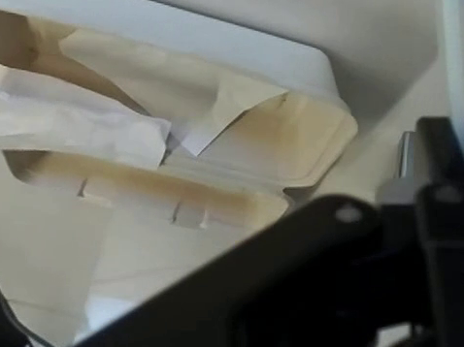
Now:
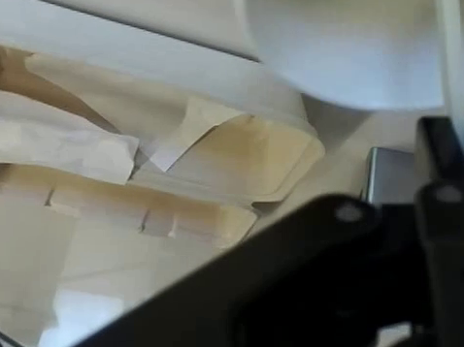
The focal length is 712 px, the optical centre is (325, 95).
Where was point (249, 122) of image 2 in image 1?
[281, 105]
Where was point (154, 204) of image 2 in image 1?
[186, 192]
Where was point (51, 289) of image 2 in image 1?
[85, 290]
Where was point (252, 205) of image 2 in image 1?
[284, 192]
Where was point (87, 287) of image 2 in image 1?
[120, 290]
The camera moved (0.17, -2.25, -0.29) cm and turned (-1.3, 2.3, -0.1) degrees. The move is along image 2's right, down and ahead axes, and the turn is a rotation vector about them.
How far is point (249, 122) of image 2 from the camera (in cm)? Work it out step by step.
In image 1: (281, 105)
Lens distortion: small
With the camera's turn undone = (281, 105) rotated by (1.3, -2.3, 0.1) degrees = (252, 89)
Shift in y = 89 − 122 = -33 px
Pixels from centre = 89 − 95 = -6 px
Depth = (focal length × move down − pixels from centre × move ahead) / shift = (712 × (-2.25) − (-6) × (-0.29)) / (-33) = (-1602 − 1.74) / (-33) = -1603.74 / (-33) = 48.6 cm
